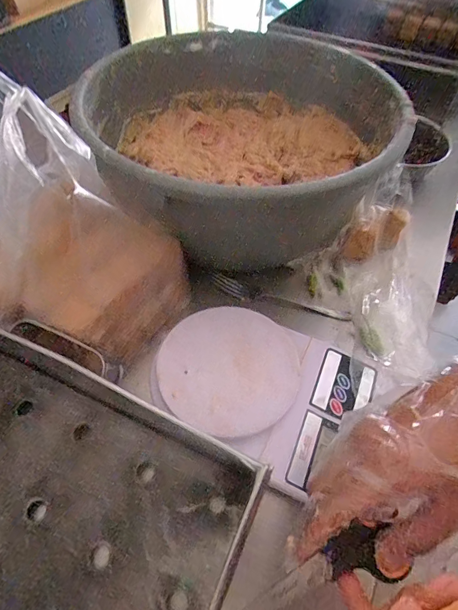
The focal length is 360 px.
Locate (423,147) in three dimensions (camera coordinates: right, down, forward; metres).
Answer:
(0.331, -0.267, 0.609)

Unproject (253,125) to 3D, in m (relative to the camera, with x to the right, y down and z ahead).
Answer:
(0.037, -0.277, 0.554)

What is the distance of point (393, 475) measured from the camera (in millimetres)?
201

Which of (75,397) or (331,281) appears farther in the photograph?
(331,281)

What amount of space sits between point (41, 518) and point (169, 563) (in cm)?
11.2

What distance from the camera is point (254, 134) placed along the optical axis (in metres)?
0.541

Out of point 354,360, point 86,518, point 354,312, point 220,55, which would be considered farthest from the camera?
point 220,55

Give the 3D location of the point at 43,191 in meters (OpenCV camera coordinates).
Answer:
(-0.117, -0.072, 0.226)

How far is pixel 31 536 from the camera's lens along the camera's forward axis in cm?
28.6

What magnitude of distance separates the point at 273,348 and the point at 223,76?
43.8 centimetres

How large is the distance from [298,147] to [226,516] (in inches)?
18.31

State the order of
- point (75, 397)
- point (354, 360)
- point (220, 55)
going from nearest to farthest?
point (75, 397), point (354, 360), point (220, 55)

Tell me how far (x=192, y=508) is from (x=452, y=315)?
150.4 cm

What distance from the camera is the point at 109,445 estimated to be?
32.1cm

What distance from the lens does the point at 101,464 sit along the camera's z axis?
31.3 centimetres

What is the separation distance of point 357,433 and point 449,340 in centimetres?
143.0

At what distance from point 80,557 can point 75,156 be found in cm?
30.8

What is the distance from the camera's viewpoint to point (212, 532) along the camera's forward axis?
0.284 meters

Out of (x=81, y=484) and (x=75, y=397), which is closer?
(x=81, y=484)

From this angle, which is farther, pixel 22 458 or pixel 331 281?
pixel 331 281

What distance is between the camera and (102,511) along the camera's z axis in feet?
0.969

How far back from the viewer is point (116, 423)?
0.329 m

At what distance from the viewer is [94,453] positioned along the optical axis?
0.318 meters
